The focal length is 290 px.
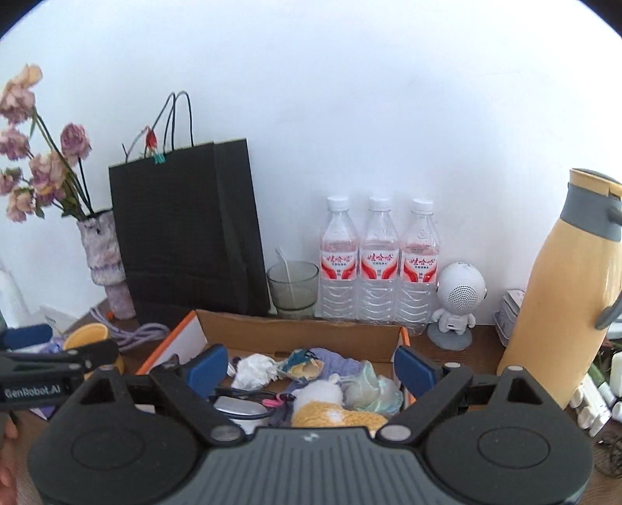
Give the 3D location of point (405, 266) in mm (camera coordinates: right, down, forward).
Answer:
(138, -20, 413)

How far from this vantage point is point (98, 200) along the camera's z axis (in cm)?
53.9

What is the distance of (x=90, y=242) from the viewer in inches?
17.57

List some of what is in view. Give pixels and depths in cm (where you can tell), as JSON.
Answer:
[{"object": "blue-yellow wrapper", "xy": [301, 363], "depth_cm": 36.9}, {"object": "white robot speaker", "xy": [459, 301], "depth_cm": 39.6}, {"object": "white-and-yellow plush", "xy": [331, 405], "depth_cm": 26.7}, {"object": "yellow thermos", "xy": [570, 296]}, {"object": "purple cloth", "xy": [336, 361], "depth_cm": 39.9}]

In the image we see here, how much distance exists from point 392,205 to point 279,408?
32.6 cm

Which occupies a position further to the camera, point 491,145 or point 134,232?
point 134,232

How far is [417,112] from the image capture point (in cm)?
35.4

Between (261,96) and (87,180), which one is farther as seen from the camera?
(87,180)

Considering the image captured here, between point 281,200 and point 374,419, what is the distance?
35.8 cm

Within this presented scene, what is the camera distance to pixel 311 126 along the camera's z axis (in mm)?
399

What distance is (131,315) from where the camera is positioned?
0.55 metres

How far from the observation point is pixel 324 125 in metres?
0.39

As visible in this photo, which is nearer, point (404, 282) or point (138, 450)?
point (138, 450)

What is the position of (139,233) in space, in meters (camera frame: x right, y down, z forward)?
(-0.292, -0.079, 0.424)

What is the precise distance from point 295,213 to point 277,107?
0.589ft

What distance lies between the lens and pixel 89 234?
1.441 feet

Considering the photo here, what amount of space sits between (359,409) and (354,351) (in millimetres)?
116

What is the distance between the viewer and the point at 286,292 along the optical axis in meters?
0.45
